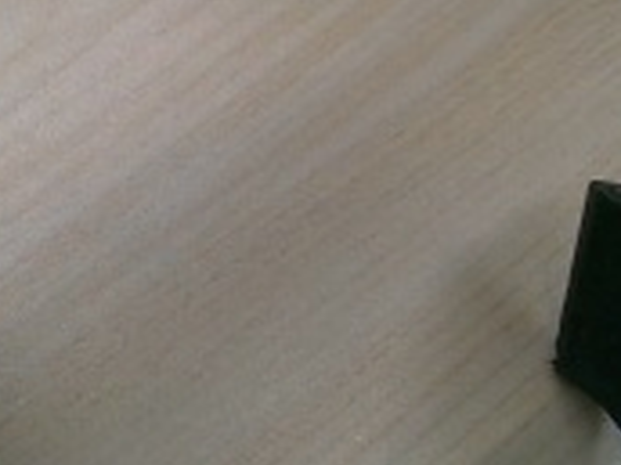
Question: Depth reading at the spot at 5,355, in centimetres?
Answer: 9.4 cm

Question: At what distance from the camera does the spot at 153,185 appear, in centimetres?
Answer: 10.7 cm

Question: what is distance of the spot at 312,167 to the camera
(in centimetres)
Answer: 11.3 cm

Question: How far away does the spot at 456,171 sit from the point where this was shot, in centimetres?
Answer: 11.8 cm

